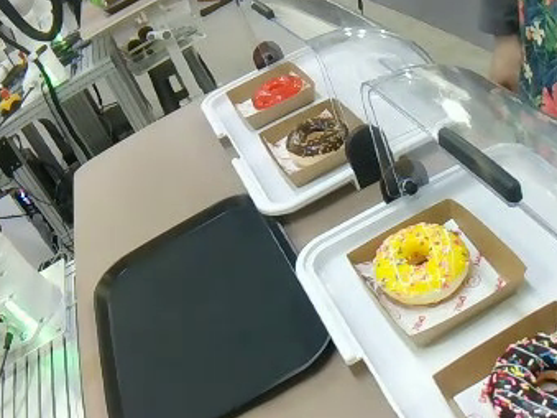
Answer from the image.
The tray at <204, 320> sits 67.0 cm from the camera.
The camera sees pixel <474, 338> at a depth of 49.7 cm.
The distance between the camera and pixel <482, 306> comes out to 50.5 cm.
Looking through the camera, pixel <248, 318> is about 64.2 cm away.
The camera is separated from pixel <133, 119> by 233.7 cm.
When pixel <23, 410> and pixel <432, 339> are compared by distance to the camera, the closer is pixel <432, 339>.
The distance separating the tray at <204, 320> and pixel <482, 306> is roughly 31.8 cm.
